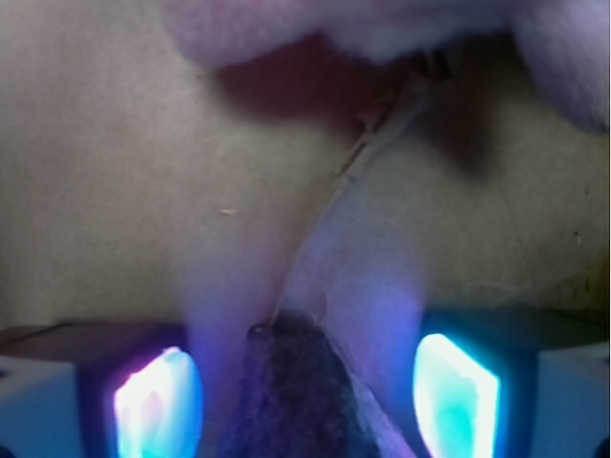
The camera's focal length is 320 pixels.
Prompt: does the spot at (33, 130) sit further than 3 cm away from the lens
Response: Yep.

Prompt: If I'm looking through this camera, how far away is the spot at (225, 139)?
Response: Approx. 5.1 cm.

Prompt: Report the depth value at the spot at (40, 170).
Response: Approx. 4.9 cm.

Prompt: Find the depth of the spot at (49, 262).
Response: Approx. 5.3 cm.

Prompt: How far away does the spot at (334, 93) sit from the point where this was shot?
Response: Approx. 5.1 cm.

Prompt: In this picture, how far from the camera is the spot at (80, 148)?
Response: Approx. 4.9 cm.

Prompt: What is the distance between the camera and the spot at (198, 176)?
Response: Approx. 5.2 cm.

